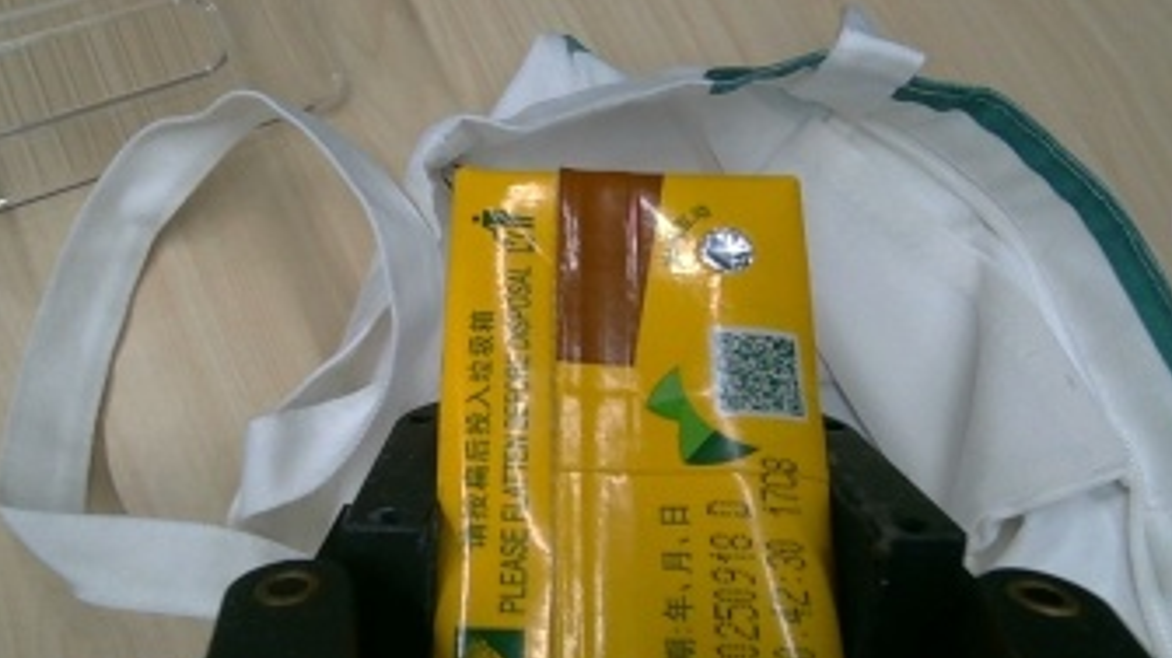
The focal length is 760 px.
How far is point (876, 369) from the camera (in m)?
0.242
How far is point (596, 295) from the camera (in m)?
0.082
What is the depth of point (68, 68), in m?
0.273
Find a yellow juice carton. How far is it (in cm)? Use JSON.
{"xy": [638, 638], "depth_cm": 7.3}
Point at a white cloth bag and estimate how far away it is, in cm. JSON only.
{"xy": [1019, 372], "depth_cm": 21.3}
